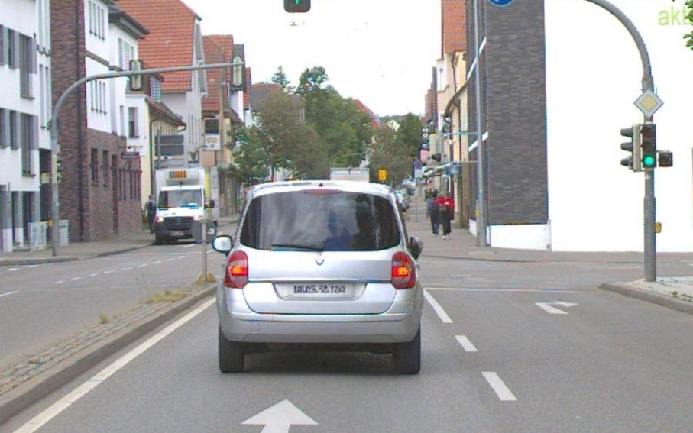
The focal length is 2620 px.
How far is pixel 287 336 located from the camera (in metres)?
20.3

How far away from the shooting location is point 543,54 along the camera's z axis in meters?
78.3

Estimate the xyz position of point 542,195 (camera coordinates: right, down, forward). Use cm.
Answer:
(588, -64, 7835)

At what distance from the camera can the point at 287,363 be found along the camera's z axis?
815 inches

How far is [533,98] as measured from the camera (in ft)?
257

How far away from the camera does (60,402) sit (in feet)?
60.1

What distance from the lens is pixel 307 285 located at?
20305 millimetres

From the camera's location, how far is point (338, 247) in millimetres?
20404

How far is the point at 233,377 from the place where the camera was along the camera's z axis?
22318mm

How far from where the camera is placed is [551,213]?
78.3m
